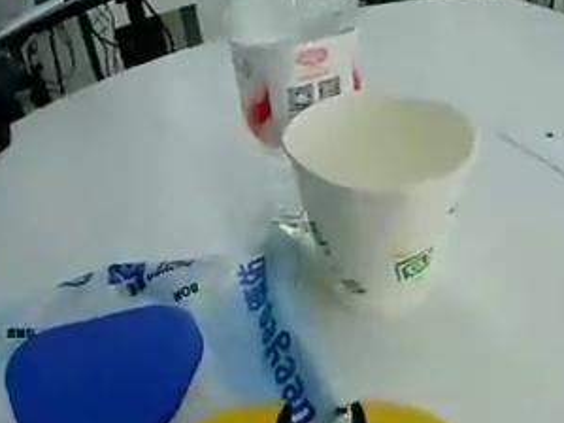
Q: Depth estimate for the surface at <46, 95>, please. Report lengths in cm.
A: I'd estimate 165.1 cm.
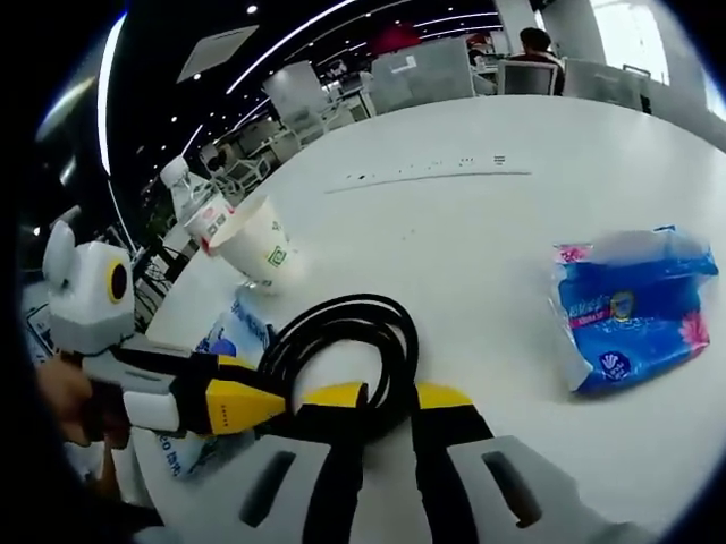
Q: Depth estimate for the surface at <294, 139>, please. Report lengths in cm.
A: I'd estimate 316.0 cm.
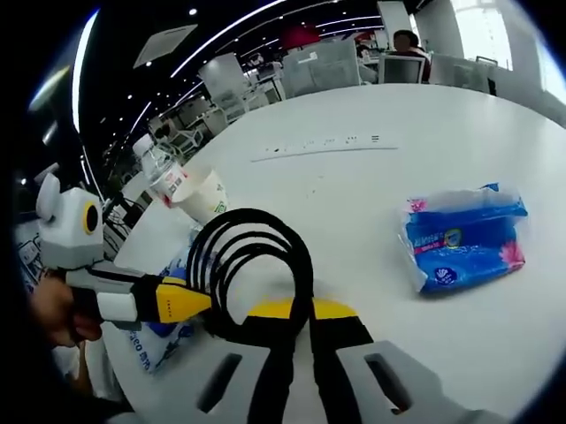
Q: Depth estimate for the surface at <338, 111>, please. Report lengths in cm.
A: I'd estimate 46.1 cm.
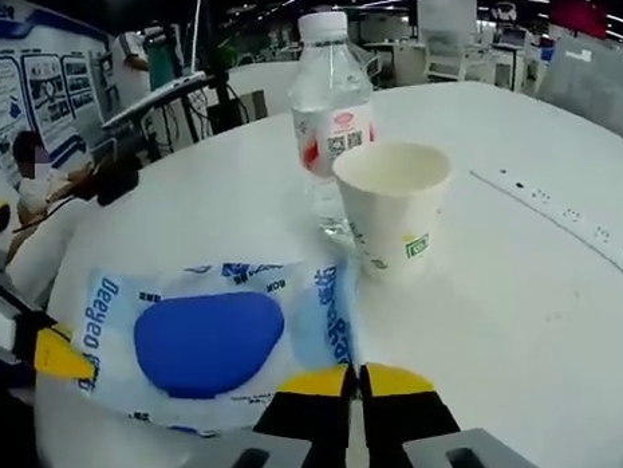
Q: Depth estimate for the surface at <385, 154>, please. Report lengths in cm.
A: I'd estimate 18.7 cm.
